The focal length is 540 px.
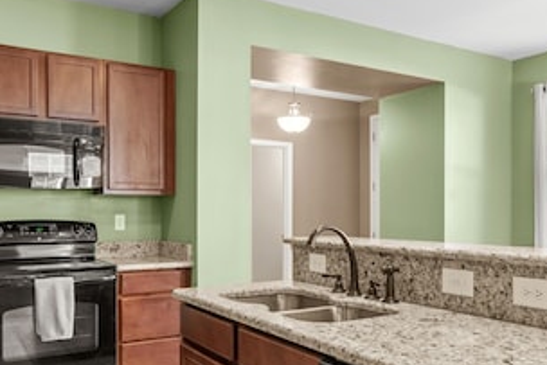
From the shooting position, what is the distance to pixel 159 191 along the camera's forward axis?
12.9ft

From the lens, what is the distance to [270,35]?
4.00 m

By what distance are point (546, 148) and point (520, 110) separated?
52cm

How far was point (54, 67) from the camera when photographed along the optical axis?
3628 mm

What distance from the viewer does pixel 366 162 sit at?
7.01m

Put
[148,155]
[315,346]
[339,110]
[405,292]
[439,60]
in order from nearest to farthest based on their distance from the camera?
[315,346] → [405,292] → [148,155] → [439,60] → [339,110]

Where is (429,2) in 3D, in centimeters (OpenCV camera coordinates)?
(115, -131, 403)

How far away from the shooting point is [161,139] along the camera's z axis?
13.0 feet

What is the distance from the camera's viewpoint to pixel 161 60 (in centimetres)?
430

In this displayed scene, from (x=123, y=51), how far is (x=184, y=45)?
56 centimetres

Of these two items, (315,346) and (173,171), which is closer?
(315,346)

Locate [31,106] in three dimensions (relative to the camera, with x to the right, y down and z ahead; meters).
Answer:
(-1.54, -0.48, 3.54)

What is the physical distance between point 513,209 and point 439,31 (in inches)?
79.1

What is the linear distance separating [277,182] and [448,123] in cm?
223

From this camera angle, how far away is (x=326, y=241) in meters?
2.43

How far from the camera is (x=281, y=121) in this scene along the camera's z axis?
552cm

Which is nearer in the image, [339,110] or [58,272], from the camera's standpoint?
[58,272]

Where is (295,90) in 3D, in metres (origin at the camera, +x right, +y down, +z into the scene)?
(0.27, -1.07, 6.49)

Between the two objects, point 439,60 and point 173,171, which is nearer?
point 173,171

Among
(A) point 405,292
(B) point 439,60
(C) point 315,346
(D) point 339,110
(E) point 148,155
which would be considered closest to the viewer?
(C) point 315,346

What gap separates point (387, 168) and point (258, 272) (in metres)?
2.00

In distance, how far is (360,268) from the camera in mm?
2250

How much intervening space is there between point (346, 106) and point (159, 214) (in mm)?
3578
